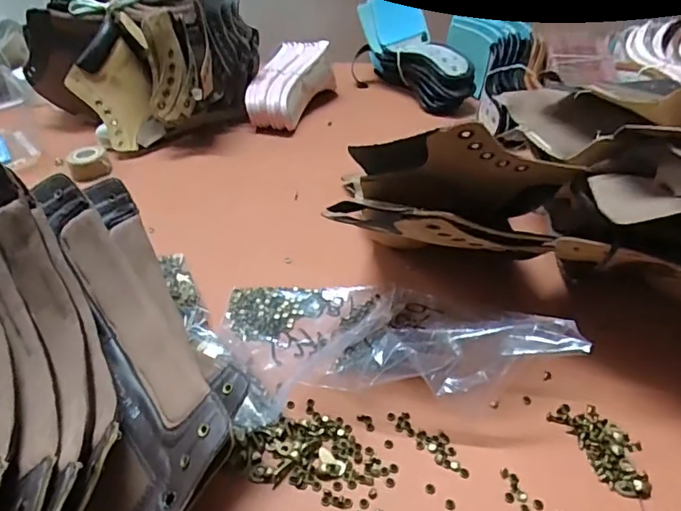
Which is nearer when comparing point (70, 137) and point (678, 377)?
point (678, 377)

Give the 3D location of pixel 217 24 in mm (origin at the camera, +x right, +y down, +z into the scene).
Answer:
(-165, -310, 705)

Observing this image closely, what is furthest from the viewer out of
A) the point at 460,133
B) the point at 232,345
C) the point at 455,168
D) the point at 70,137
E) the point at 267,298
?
the point at 70,137

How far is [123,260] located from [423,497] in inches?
9.34

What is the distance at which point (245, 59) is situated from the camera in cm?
71.6

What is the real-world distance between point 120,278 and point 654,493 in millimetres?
342

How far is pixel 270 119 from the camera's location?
699 millimetres

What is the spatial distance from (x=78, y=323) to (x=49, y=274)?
32 mm

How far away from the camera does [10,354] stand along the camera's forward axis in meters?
0.270

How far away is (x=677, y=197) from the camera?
303 mm

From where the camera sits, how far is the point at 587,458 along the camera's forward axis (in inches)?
12.73

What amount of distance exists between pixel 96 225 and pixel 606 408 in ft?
1.168

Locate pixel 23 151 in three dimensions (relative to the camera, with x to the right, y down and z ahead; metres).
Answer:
(-0.447, -0.146, 0.732)

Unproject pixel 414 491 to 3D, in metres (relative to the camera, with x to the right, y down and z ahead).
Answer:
(0.043, 0.139, 0.312)

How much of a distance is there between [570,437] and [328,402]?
156 mm

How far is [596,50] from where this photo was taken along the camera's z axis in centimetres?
69.6

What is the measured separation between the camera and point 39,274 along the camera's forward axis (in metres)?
0.295

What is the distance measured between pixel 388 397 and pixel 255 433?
3.65 inches

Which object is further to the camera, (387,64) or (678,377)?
(387,64)

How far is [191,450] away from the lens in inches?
9.81

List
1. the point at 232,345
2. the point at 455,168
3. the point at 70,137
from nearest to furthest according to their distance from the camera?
1. the point at 455,168
2. the point at 232,345
3. the point at 70,137

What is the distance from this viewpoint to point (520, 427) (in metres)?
0.342
